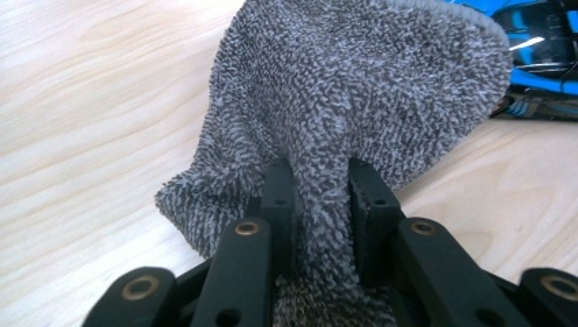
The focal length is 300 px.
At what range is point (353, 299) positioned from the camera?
0.076 m

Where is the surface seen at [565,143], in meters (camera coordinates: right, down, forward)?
(0.140, -0.010, 0.150)

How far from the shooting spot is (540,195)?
14.1cm

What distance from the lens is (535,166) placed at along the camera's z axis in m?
0.145

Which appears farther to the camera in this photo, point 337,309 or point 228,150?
point 228,150

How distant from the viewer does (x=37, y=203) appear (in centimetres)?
12.7

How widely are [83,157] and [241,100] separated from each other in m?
0.081

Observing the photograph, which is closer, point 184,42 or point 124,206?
point 124,206

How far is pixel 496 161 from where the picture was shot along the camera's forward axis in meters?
0.145

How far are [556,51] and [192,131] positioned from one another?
17.1cm

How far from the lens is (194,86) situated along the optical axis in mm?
149

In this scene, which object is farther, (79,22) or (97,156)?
(79,22)

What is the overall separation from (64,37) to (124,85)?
4.4 centimetres

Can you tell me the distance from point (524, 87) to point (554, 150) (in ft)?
0.141

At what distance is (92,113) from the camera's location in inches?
5.54

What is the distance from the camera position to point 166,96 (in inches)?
5.75

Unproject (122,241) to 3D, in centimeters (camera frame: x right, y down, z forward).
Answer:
(-7.1, 3.3, 12.4)

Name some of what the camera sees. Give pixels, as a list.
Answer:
- grey terry cloth (355, 87)
